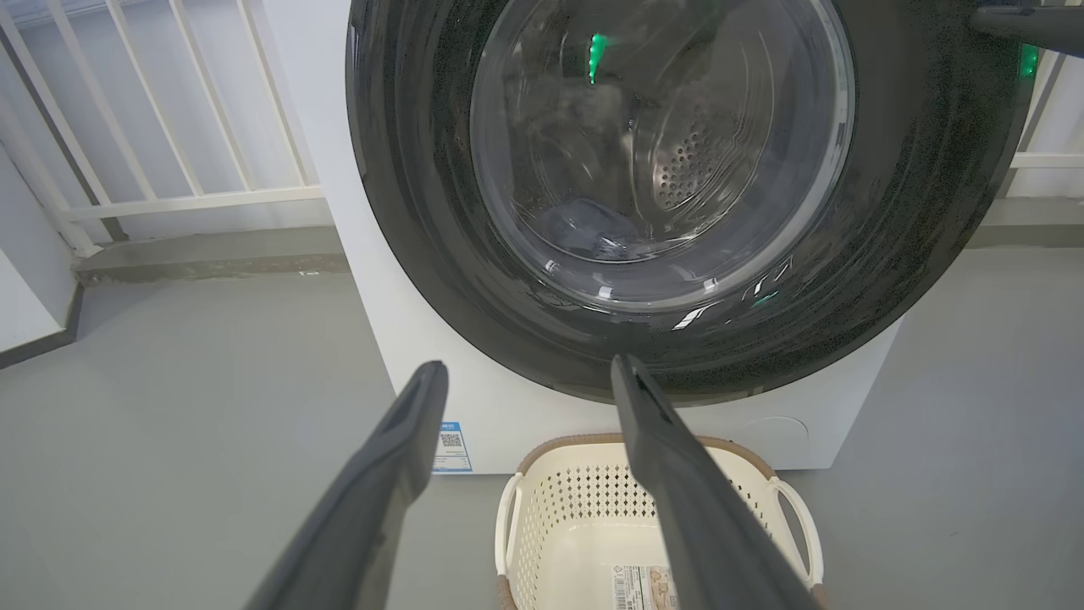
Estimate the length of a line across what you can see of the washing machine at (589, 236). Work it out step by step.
Real size: about 53.7 cm
Endpoints: (341, 236), (968, 236)
Apparent size = 968 - 341 = 627 px
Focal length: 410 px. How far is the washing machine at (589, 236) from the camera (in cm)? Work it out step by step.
Distance = focal length * real size / apparent size = 410 * 53.7 / 627 = 35.1 cm
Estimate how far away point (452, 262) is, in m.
0.383
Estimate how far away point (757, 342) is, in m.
0.378
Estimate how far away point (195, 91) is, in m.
0.943
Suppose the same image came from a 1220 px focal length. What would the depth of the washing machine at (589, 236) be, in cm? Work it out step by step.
Distance = focal length * real size / apparent size = 1220 * 53.7 / 627 = 104.5 cm
